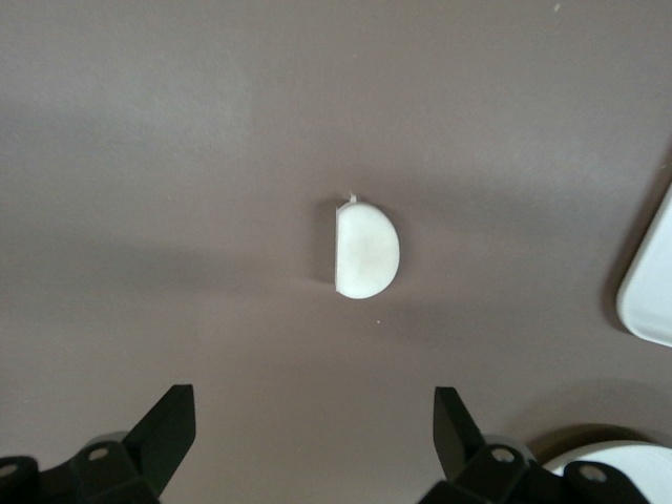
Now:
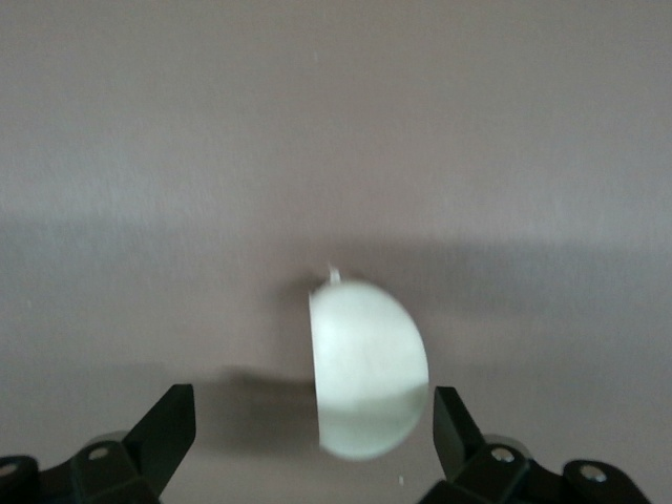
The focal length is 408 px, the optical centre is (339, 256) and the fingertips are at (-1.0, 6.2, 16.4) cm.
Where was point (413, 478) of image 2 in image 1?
[386, 322]
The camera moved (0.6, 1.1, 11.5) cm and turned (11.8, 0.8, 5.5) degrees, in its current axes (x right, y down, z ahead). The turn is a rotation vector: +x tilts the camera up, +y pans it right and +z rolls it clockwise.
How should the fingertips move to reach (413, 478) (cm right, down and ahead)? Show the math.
Same point in image 1: (386, 322)
Lens distortion: small
Corrected for the turn = (386, 322) rotated by (-11.8, -0.8, -5.5) degrees = (393, 407)
Disparity in y = 407 − 478 = -71 px
Pixels from centre = 407 − 256 = 151 px
Depth = (focal length × move down − pixels from centre × move ahead) / disparity = (408 × 1.1 − 151 × 11.5) / (-71) = (448.8 − 1736.5) / (-71) = -1287.7 / (-71) = 18.1 cm
Right of the camera = (x − centre x) × depth / focal length = (413 − 339) × 18.1 / 408 = 3.3 cm
Down from the camera = (y − centre y) × depth / focal length = (478 − 256) × 18.1 / 408 = 9.8 cm
Offset = (right, down, depth) − fingertips = (3.3, 9.8, 18.1) − (-1.0, 6.2, 16.4) = (4.3, 3.6, 1.7) cm
Would the fingertips close on that exact spot? no
